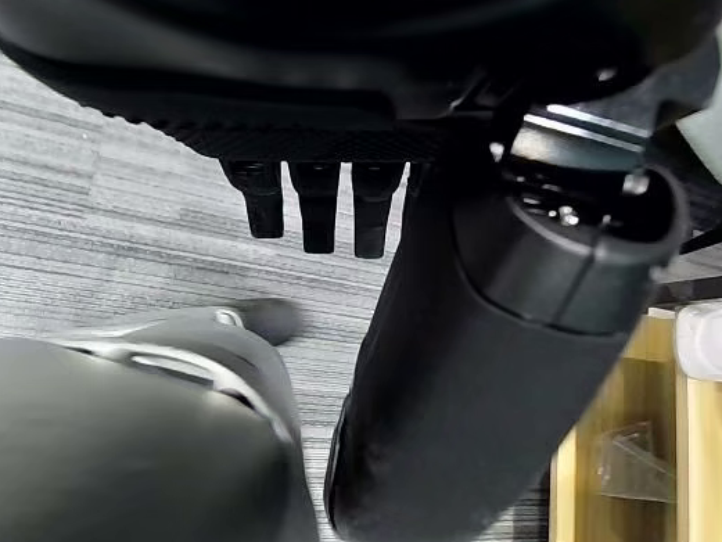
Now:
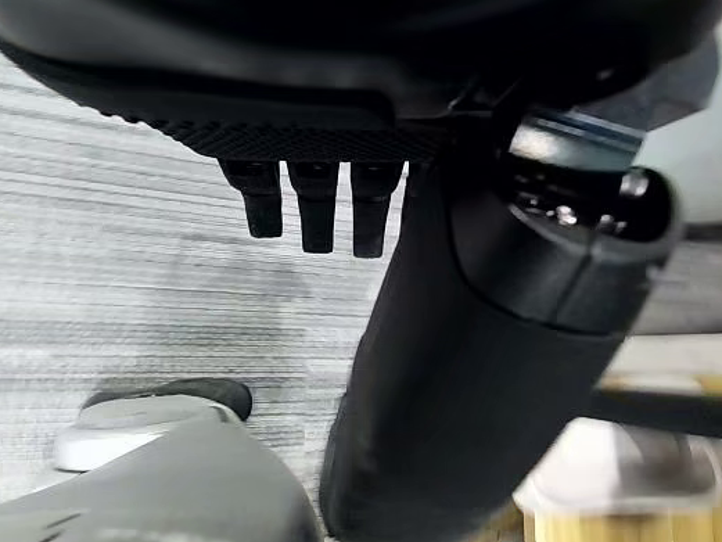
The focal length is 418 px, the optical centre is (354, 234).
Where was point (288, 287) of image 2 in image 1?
hidden
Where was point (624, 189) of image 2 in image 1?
on the gripper
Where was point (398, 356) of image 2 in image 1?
on the gripper
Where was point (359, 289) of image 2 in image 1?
hidden
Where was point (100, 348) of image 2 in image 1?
hidden
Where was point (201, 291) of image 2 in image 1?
hidden
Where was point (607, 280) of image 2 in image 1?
on the gripper
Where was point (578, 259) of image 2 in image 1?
on the gripper
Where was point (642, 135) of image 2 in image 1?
on the gripper
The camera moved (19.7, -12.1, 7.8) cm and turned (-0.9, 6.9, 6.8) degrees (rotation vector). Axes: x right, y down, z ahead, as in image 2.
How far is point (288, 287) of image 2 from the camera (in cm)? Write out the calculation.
Match in image 1: hidden, so can't triangulate
Depth by eye ~ 58.3 cm
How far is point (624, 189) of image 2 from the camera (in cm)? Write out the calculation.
Match in image 1: it moves with the camera, so can't triangulate
Depth by eye ~ 6.1 cm
